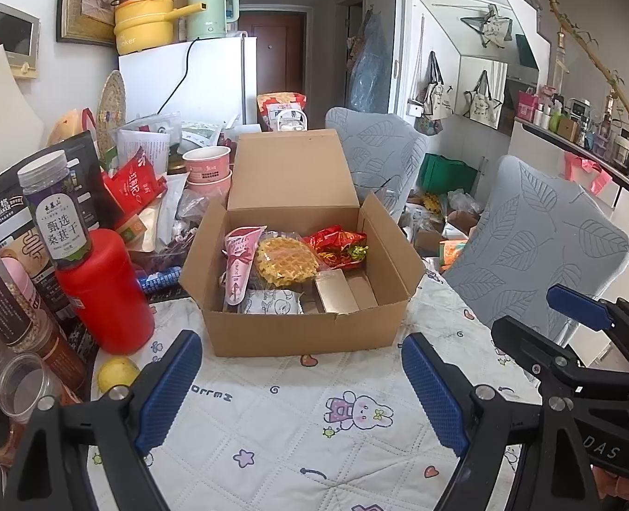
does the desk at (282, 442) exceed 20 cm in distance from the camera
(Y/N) Y
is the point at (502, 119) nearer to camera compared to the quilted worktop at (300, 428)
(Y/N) N
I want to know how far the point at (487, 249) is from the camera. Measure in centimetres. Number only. 65.2
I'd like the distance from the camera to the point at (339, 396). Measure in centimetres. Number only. 29.9
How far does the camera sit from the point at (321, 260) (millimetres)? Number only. 433
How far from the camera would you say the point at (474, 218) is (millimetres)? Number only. 1760
